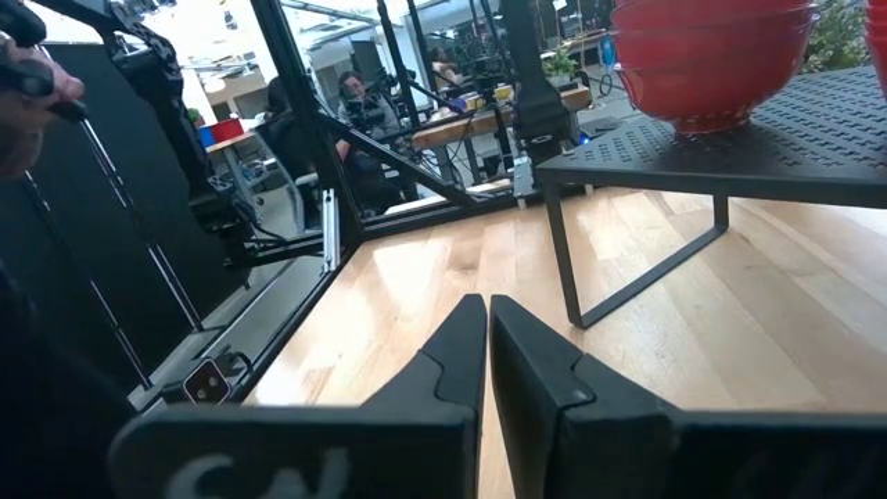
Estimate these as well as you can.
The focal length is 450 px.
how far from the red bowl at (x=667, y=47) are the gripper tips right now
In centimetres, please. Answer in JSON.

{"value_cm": 28.2}

